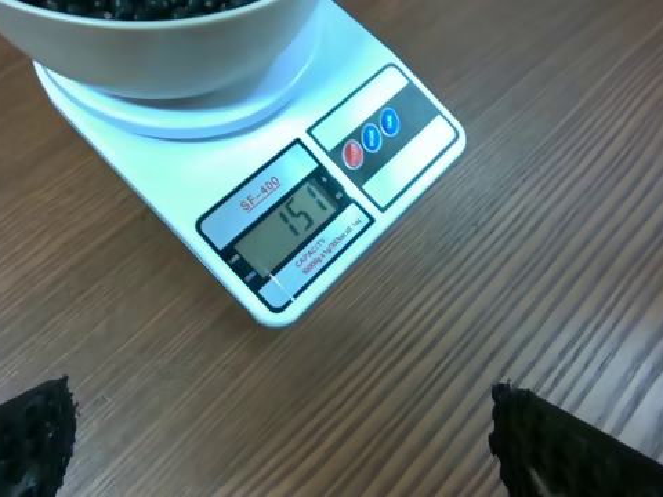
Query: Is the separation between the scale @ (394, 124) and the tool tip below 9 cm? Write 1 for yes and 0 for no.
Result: 0
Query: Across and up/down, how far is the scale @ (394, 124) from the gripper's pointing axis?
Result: 5.3 cm right, then 2.8 cm up
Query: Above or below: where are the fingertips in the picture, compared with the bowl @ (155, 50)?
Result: below
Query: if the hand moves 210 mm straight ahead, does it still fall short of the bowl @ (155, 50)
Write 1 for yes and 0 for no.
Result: 0
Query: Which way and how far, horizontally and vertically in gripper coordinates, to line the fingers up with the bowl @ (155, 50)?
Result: 4.3 cm left, then 6.7 cm up
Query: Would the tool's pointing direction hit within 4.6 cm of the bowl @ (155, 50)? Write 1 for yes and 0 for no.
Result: 0
